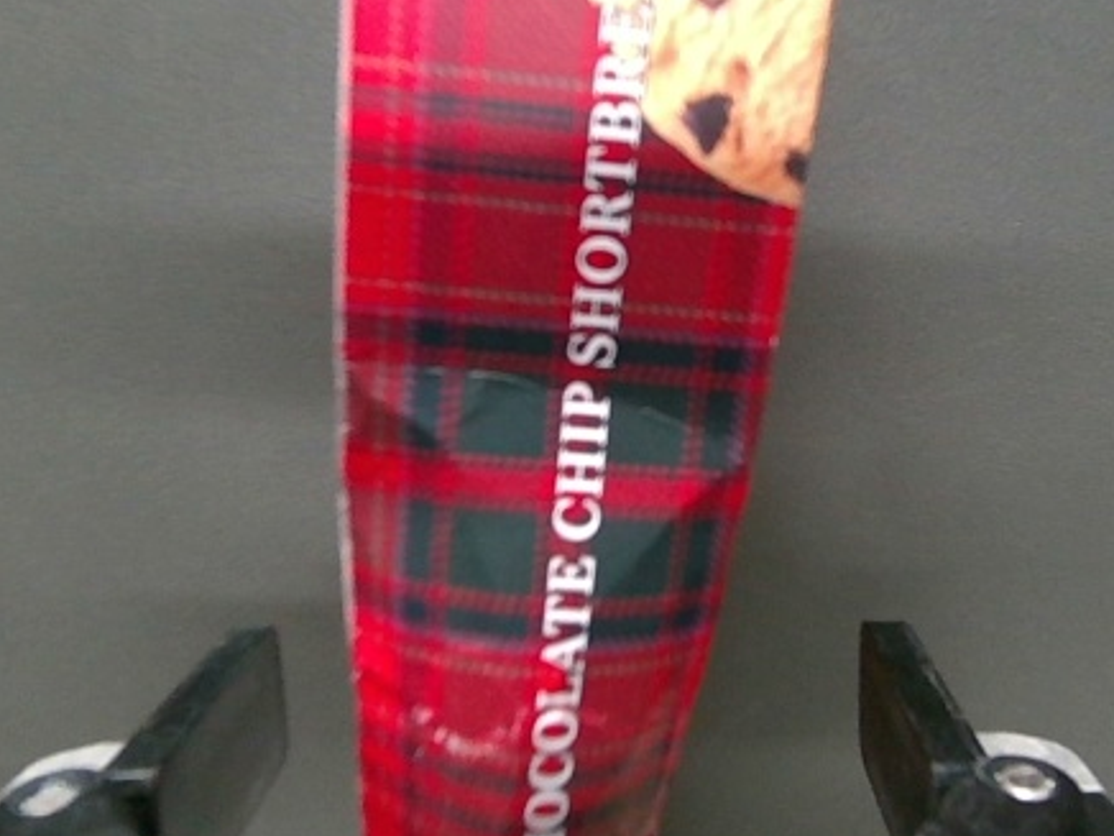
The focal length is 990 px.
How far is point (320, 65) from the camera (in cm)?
16.8
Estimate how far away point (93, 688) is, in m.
0.196
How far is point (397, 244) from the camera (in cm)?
9.3
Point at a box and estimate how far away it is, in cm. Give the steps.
Pixel: (568, 272)
Edges: (337, 335), (774, 345)
Apparent span = sqrt((774 - 337)**2 + (345 - 335)**2) = 437 px
Real span ~ 4.3 cm
Distance = focal length * real span / apparent span = 990 * 4.3 / 437 = 9.7 cm
